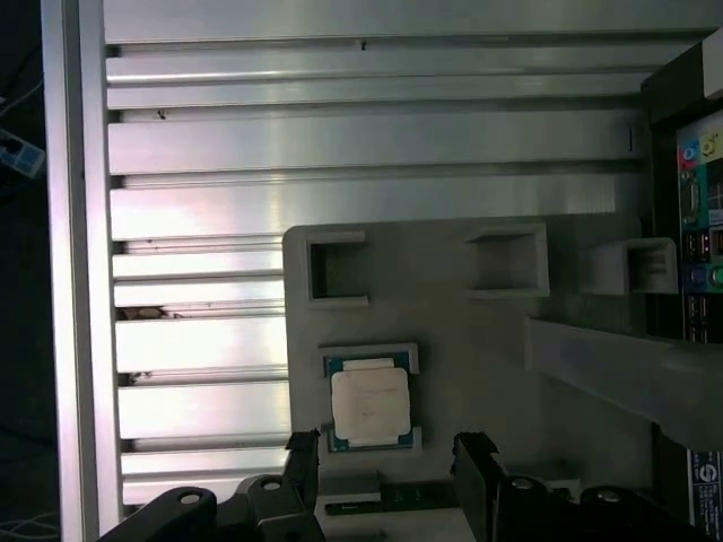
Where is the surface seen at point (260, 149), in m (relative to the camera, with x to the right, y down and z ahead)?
(-0.061, -0.076, 0.267)

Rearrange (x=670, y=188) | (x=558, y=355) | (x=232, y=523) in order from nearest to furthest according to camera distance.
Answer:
(x=232, y=523) → (x=558, y=355) → (x=670, y=188)

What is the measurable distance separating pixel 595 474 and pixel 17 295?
1.238 metres

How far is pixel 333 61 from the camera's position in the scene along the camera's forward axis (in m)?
0.269

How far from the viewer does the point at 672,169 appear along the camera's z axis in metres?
0.255

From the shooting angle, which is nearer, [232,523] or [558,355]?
[232,523]

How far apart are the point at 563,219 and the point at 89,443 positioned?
31.4 cm

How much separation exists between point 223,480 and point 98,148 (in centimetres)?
21.3

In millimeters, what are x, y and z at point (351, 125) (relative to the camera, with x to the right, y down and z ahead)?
(-6, -91, 269)

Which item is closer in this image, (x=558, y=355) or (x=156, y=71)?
(x=558, y=355)

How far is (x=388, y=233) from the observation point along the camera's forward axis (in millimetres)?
263

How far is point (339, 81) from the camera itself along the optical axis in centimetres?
26.9

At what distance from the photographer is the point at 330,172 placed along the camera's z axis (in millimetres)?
270

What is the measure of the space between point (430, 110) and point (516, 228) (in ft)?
0.311

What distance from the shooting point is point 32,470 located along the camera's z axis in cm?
105.3

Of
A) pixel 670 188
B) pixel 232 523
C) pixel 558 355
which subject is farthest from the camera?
pixel 670 188

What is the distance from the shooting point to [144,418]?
26.6cm

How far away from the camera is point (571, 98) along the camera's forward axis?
273 mm

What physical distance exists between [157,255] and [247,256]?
0.054m

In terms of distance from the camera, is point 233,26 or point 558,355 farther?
point 233,26

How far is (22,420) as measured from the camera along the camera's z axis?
41.34 inches

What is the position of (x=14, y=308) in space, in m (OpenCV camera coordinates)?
(-0.824, 0.076, 1.048)

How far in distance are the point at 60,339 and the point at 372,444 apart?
0.194m
